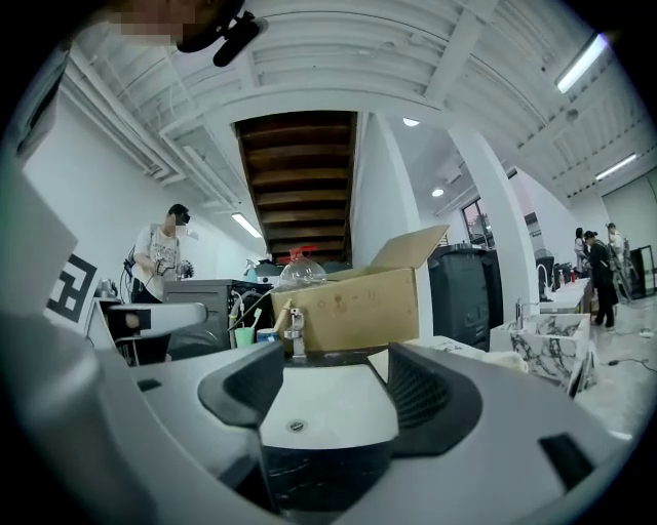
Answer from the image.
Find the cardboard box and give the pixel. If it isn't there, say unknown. (359, 303)
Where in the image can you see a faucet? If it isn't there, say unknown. (295, 331)
